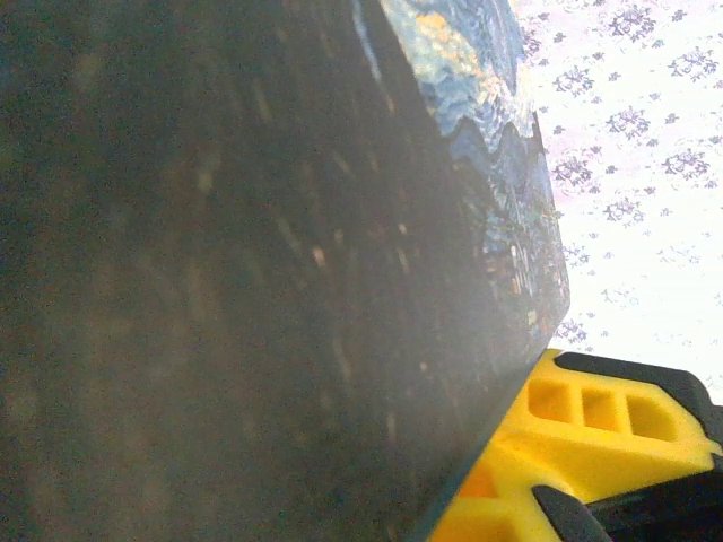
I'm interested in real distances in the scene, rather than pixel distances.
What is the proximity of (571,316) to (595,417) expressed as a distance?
1.965ft

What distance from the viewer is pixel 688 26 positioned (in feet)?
1.697

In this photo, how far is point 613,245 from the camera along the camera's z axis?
0.605 metres

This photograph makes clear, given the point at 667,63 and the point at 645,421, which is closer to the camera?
the point at 645,421

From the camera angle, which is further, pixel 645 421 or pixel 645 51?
pixel 645 51

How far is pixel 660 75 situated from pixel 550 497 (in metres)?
0.647

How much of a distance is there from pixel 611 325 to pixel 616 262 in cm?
9.3

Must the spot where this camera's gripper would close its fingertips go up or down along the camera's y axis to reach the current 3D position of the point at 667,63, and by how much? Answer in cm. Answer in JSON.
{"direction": "up", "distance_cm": 28.8}

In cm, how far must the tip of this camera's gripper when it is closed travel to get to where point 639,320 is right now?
64.4

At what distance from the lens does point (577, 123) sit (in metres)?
0.589

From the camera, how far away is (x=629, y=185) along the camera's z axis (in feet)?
1.903

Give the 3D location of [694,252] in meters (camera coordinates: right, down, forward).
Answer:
(0.424, -0.025, 0.567)

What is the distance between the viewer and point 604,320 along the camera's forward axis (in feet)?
2.072

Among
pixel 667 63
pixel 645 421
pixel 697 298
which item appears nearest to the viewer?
pixel 645 421

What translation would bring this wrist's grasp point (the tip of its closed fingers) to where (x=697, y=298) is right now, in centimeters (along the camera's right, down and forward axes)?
(43.3, 0.0, 48.3)

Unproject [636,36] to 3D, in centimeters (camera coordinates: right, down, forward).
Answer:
(33.2, -29.0, 54.0)

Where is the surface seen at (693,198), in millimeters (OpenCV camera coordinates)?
(413, -93, 555)

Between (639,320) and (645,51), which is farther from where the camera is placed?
(639,320)

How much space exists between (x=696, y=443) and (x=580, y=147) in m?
0.574

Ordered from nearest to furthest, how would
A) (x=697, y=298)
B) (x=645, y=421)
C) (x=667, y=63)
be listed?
(x=645, y=421) < (x=667, y=63) < (x=697, y=298)

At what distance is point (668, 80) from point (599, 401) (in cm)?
59.3

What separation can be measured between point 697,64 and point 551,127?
16.9cm

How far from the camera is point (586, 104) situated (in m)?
0.579

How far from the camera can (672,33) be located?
0.525m

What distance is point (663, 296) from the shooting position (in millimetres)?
593

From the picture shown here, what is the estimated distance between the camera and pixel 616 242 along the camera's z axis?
602 mm
